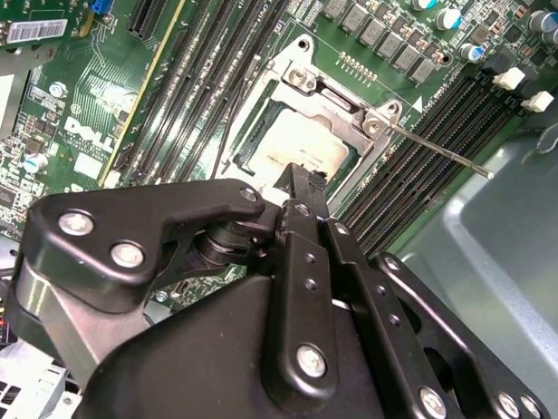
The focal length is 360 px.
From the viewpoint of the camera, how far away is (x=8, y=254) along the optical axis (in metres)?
0.24

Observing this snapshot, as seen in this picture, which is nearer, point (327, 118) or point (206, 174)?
point (327, 118)

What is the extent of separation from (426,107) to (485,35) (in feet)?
0.13

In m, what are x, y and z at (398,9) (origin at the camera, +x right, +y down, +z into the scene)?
(0.054, -0.091, 0.161)

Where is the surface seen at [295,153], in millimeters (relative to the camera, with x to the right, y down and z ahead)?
(9, -29, 187)

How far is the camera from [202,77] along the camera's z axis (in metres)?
0.17

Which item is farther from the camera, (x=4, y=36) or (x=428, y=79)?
(x=428, y=79)

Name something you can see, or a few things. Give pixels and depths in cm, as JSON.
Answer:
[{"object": "cpu", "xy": [298, 147], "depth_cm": 18.5}]

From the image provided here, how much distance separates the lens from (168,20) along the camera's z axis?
6.35 inches

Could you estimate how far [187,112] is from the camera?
0.18 m

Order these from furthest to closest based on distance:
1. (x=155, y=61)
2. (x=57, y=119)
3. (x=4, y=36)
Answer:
1. (x=57, y=119)
2. (x=155, y=61)
3. (x=4, y=36)

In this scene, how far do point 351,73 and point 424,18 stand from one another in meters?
0.04

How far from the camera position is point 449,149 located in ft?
0.62

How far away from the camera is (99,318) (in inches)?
2.56

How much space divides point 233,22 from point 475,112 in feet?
0.42

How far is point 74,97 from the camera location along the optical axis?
178 millimetres

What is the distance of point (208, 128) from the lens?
18.6 cm

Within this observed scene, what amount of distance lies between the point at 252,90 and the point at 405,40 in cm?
7.6
